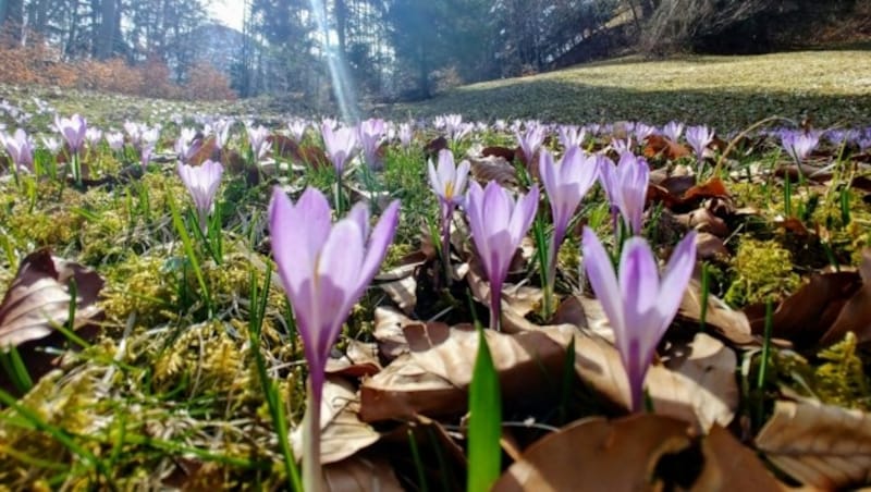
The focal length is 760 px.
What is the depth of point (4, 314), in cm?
29.2
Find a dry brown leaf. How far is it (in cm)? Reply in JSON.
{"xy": [454, 369], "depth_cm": 26.1}
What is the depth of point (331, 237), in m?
0.195
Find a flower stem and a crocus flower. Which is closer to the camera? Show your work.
Flower stem: at (446, 241), depth: about 37.3 cm
Crocus flower: at (638, 299), depth: about 20.3 cm
Depths: 20.3 < 37.3
Closer: crocus flower
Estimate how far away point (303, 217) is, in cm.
19.8
